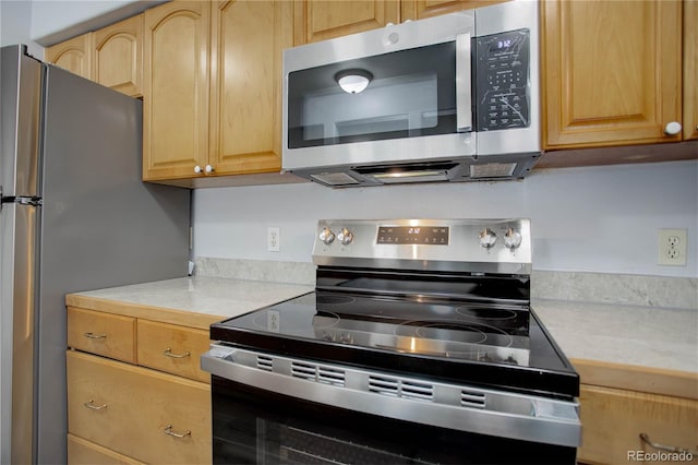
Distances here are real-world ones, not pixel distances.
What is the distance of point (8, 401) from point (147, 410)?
50 cm

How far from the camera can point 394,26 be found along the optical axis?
3.36 feet

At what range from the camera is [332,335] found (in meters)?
0.81

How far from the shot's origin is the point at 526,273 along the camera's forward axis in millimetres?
1082

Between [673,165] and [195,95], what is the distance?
1.77 m

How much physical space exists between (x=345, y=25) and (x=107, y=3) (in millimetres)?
1247

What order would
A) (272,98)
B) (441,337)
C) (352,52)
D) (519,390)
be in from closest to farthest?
(519,390) → (441,337) → (352,52) → (272,98)

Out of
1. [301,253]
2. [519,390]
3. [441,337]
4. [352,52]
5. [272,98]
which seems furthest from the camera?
[301,253]

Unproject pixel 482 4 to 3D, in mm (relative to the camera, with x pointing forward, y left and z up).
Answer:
(1027, -404, 687)

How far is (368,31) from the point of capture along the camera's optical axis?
1.10 m

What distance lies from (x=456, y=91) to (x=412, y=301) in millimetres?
686

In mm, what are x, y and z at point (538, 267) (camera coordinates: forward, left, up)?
(1242, -691, -129)

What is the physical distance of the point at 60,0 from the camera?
176 cm

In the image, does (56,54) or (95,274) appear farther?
(56,54)

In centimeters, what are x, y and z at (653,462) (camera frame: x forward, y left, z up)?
(62, -56, -42)

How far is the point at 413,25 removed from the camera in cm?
100

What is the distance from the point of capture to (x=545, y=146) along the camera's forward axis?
0.96 metres

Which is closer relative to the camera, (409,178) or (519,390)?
(519,390)

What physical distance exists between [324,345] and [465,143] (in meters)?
0.66

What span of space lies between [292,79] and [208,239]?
3.45ft

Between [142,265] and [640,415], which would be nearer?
[640,415]

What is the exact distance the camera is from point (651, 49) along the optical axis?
2.88 feet

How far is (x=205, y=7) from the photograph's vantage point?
1416 mm
